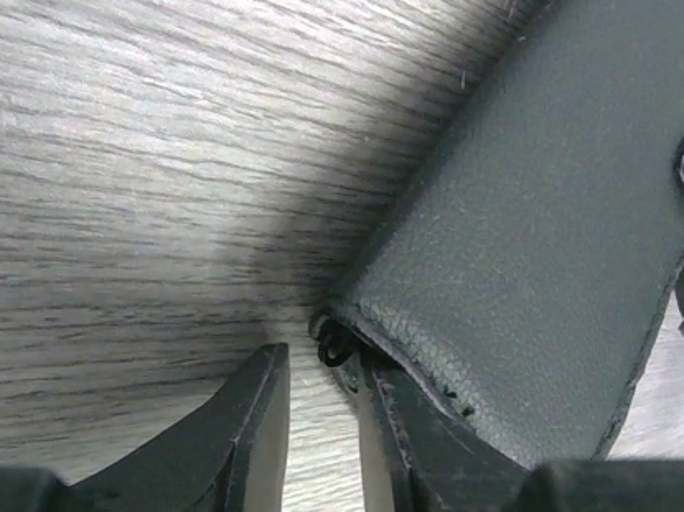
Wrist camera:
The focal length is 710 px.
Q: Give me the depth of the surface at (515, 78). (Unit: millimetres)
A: I'd estimate 160 millimetres.
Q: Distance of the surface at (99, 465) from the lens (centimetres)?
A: The surface at (99, 465) sits about 12.9 centimetres away.
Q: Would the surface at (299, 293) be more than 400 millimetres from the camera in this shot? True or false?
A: False.
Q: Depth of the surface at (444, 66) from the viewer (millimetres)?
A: Roughly 163 millimetres from the viewpoint.
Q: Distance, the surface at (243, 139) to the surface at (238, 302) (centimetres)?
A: I'd say 3.2 centimetres.
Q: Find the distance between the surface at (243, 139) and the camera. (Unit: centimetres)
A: Maybe 13.0 centimetres.
